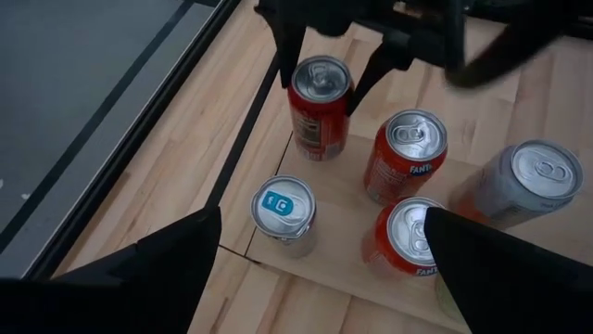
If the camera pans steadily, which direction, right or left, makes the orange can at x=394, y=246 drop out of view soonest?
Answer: left
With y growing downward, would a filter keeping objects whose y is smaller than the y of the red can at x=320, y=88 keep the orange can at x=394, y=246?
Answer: no
